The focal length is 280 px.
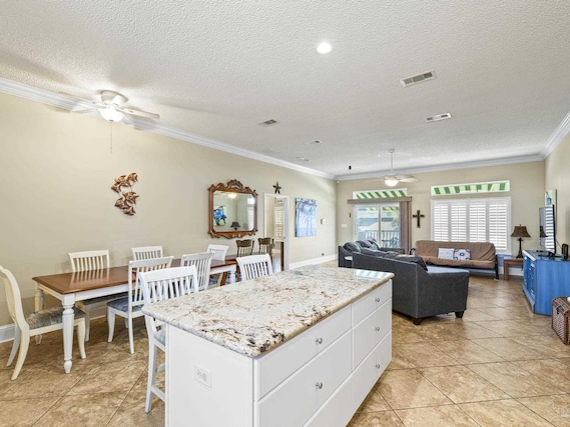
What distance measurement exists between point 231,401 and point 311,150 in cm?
530

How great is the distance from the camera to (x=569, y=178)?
422 centimetres

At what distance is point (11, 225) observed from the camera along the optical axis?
3.18m

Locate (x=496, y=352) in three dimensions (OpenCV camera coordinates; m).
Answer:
(2.17, 1.43, 2.93)

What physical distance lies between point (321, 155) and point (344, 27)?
13.9 ft

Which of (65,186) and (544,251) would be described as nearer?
(65,186)

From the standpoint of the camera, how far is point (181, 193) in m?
4.87

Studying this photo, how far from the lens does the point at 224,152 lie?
565 centimetres

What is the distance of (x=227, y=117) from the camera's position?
13.5 ft

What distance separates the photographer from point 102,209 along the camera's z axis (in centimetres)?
391

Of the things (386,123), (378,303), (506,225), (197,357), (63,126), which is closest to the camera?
(197,357)

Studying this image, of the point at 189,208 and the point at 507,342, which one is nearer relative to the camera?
the point at 507,342

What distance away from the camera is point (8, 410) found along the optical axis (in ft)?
6.68

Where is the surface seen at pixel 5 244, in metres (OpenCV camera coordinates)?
(-3.10, 0.34, 3.14)

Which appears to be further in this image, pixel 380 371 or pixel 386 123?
pixel 386 123

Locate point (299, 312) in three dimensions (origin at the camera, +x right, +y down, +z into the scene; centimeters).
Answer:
(7, 51, 148)

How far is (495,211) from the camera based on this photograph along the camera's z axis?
7008 mm

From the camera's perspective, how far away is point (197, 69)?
2.81m

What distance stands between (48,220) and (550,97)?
20.4 ft

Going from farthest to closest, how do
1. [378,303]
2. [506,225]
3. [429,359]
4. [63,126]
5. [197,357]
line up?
[506,225] → [63,126] → [429,359] → [378,303] → [197,357]

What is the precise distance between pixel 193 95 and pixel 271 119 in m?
1.20

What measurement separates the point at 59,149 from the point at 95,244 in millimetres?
1276

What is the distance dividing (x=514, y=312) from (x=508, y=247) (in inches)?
135
